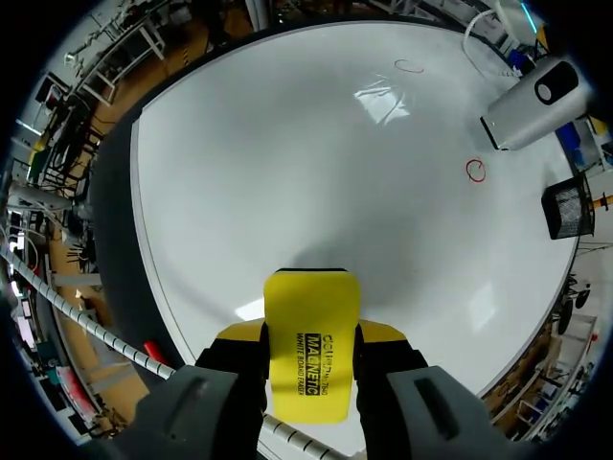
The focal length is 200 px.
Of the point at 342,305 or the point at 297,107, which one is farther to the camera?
the point at 297,107

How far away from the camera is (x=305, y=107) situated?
169mm

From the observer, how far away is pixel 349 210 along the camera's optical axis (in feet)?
0.51

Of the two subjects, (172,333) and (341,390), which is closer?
(341,390)

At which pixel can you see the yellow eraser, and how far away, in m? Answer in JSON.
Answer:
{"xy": [311, 346], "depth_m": 0.089}

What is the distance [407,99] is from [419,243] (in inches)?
6.21

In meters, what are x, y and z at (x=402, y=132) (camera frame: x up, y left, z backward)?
(0.097, -0.087, -0.161)

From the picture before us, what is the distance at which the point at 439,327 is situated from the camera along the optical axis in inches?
5.51

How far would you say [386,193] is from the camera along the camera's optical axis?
155 mm

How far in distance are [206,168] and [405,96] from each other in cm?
22.3

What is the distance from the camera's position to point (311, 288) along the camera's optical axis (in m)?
0.09

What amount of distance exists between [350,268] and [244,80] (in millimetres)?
238

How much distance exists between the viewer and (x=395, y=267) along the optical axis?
0.487 feet

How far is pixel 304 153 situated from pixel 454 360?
247 millimetres

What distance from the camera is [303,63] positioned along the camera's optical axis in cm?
17.8

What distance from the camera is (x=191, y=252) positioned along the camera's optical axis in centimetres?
15.7

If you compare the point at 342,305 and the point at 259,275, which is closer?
the point at 342,305

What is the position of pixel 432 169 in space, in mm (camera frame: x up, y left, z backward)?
(61, -112, -156)
